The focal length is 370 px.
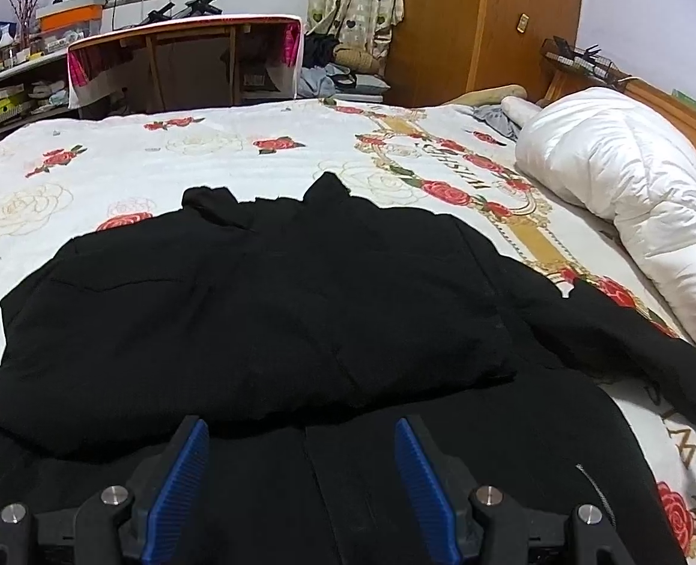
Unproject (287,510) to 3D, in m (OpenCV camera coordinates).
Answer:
(-0.029, 0.118, 0.163)

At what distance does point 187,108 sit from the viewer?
146.5 cm

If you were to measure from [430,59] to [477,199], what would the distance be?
1.144m

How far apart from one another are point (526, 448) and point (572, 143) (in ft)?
2.321

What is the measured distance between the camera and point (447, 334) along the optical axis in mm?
265

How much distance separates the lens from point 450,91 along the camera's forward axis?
1331mm

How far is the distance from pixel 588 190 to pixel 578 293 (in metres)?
0.429

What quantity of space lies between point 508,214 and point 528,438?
49.4 centimetres

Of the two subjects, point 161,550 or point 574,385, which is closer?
point 161,550

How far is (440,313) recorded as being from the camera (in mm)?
282

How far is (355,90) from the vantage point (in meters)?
1.494

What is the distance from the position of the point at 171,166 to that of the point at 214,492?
59.0 centimetres

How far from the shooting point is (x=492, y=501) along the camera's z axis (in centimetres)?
7.0

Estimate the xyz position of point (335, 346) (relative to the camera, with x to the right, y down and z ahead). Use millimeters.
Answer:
(-8, 42, 239)

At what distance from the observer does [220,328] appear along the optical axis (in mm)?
249

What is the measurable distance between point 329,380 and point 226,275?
14.3cm

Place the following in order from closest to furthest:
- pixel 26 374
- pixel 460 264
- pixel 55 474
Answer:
pixel 55 474, pixel 26 374, pixel 460 264

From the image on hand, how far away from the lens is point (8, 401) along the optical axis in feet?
0.483

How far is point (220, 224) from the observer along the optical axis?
0.368m

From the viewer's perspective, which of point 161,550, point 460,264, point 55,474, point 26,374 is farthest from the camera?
point 460,264

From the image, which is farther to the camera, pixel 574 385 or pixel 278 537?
pixel 574 385

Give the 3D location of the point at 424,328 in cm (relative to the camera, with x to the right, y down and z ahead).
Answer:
(5.6, 3.3, 26.6)

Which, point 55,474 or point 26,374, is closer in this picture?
point 55,474
